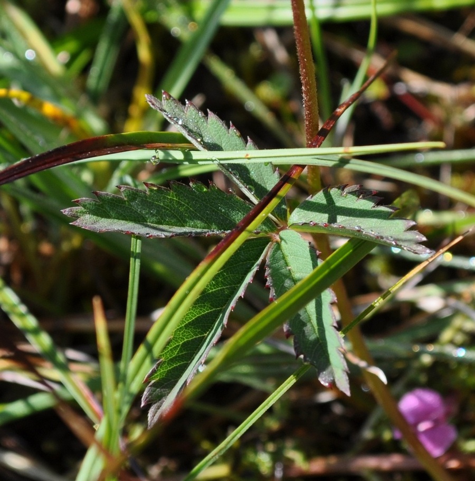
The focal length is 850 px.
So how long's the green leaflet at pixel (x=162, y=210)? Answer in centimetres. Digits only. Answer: 4.0
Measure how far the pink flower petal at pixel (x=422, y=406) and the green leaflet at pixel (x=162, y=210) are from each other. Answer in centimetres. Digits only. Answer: 9.2
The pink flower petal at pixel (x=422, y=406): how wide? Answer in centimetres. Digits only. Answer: 0.9
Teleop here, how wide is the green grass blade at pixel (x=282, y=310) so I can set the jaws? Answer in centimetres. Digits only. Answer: 0.4
